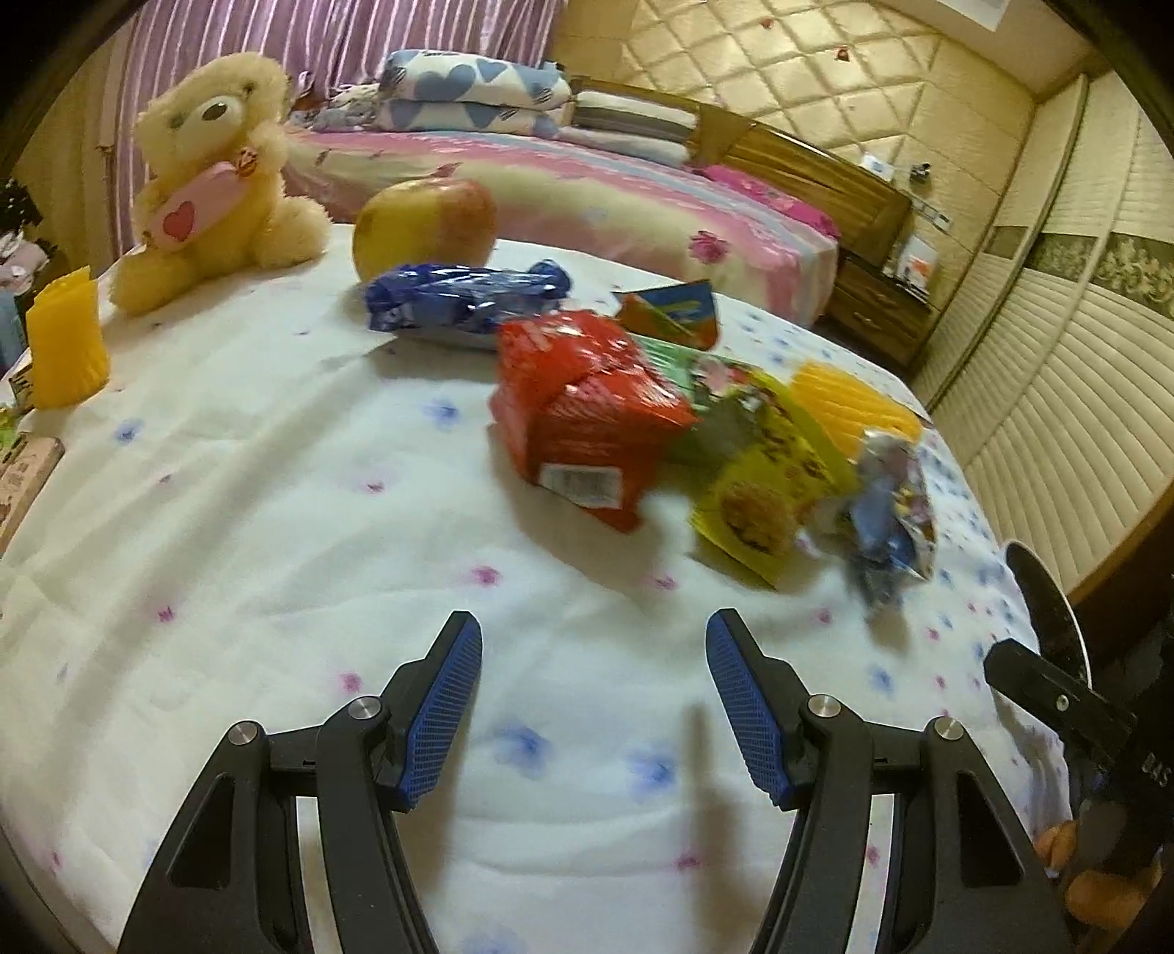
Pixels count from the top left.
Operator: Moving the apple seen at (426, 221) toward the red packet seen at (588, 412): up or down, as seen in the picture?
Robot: down
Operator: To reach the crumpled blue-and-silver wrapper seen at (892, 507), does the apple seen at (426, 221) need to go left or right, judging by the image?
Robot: right
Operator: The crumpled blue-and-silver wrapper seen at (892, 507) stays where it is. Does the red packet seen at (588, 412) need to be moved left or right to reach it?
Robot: right
